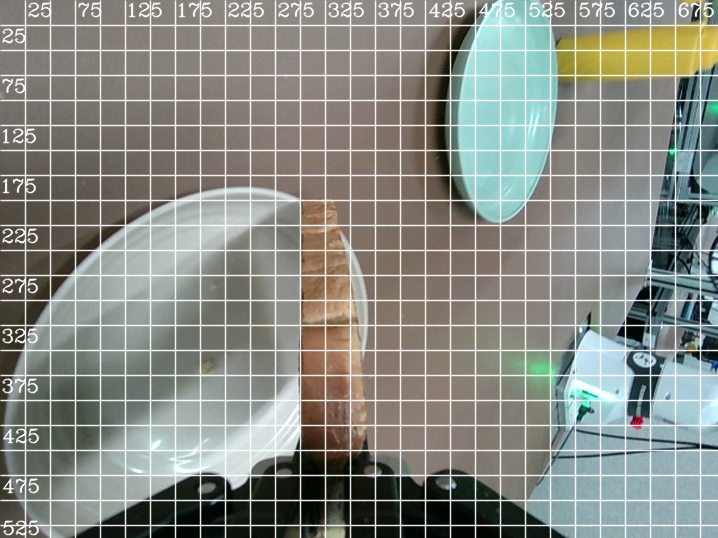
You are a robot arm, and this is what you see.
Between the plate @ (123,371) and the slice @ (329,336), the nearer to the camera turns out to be the slice.
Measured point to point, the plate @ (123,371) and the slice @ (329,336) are 13.3 centimeters apart.
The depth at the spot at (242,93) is 22.7 centimeters.
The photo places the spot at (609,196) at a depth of 81.7 centimeters.
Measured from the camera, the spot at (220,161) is 22.6 centimeters away.
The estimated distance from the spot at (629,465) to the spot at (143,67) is 130.6 centimeters.
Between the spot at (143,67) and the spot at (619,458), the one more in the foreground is the spot at (143,67).
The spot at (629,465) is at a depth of 107.9 centimeters.
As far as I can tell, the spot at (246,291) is 24.1 centimeters from the camera.
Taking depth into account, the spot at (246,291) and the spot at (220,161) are 7.1 centimeters apart.
